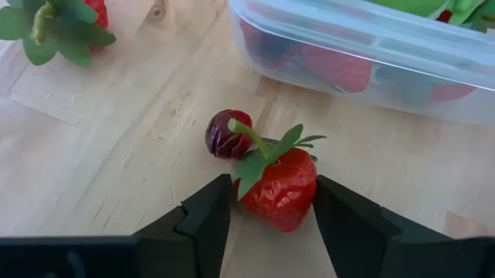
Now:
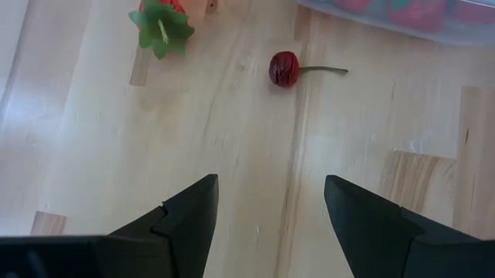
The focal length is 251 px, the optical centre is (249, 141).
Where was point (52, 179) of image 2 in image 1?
out of view
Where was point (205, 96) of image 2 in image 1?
[103, 140]
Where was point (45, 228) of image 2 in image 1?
out of view
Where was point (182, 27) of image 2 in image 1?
[92, 28]
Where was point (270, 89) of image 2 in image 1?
[204, 157]
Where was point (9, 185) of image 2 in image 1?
out of view
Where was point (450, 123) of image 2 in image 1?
hidden
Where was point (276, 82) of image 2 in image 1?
[212, 151]
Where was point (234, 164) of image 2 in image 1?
hidden
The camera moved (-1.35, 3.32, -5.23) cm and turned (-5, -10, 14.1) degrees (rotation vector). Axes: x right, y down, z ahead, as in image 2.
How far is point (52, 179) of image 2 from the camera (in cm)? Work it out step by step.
Match in image 1: out of view, so can't triangulate
Depth ≈ 17.1 cm
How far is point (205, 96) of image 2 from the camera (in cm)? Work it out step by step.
Match in image 1: (103, 140)
Lens distortion: small
With the camera's turn undone = (103, 140) rotated by (5, 10, -14.1) degrees = (158, 147)
Shift in y = 147 − 96 = 51 px
Pixels from centre = 147 − 141 = 6 px
Depth = (focal length × move down − pixels from centre × move ahead) ÷ shift = (251 × 3.32 − 6 × (-5.23)) ÷ 51 = (833.32 − (-31.38)) ÷ 51 = 864.7 ÷ 51 = 17.0 cm
